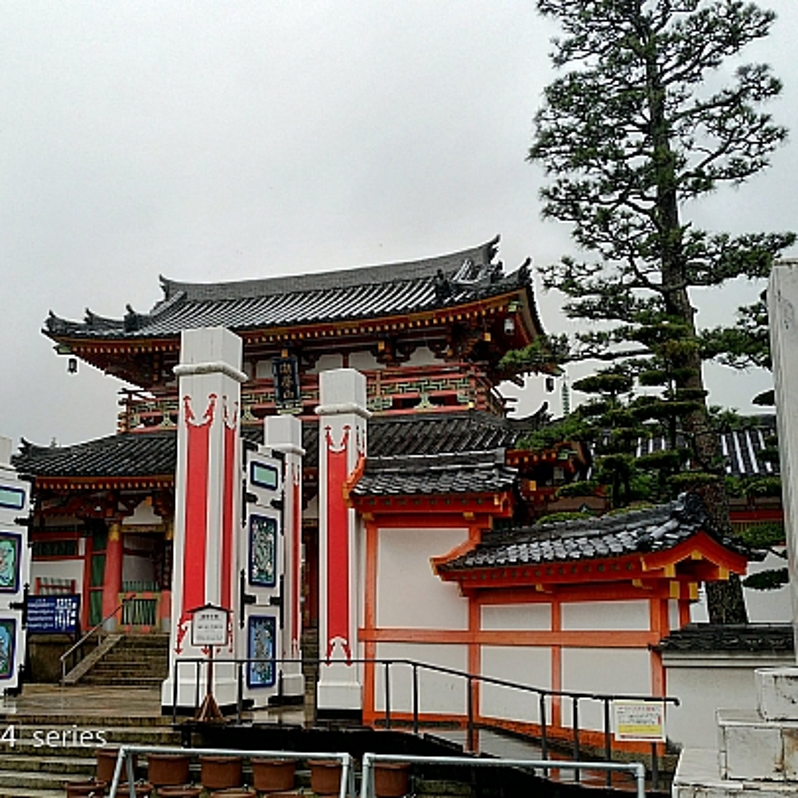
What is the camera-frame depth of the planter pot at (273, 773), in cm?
781.6
